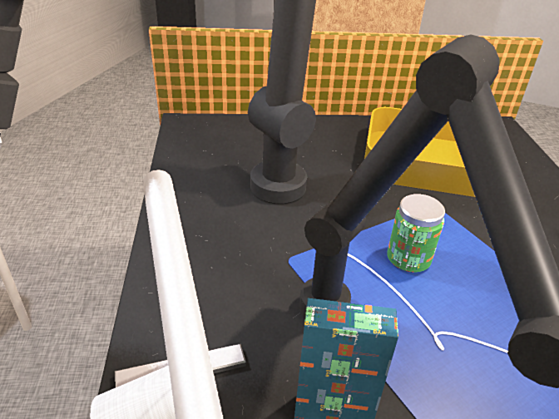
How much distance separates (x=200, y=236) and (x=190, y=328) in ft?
1.78

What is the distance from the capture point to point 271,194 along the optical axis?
0.93m

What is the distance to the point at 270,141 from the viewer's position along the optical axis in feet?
2.91

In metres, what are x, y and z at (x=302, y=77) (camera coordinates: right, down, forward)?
(0.038, -0.216, 0.826)

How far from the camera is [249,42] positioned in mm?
1113

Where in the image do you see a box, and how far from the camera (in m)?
(344, 359), 0.515 m

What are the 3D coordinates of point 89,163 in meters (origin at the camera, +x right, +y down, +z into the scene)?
(-0.955, -0.232, 2.571)

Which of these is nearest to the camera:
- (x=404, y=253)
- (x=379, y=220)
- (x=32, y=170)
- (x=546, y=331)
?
(x=546, y=331)

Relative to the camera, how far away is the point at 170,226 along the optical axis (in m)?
0.40

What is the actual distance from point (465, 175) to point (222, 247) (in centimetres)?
48.6

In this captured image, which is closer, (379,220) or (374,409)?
(374,409)

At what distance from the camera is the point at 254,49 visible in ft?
3.69

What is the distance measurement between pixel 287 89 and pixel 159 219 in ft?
1.56

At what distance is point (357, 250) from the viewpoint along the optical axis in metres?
0.84

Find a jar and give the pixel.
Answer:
(416, 233)

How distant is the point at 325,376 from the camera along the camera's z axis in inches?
21.11

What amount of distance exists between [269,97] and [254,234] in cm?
23.3

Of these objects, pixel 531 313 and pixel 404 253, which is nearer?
pixel 531 313

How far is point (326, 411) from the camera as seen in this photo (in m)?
0.58
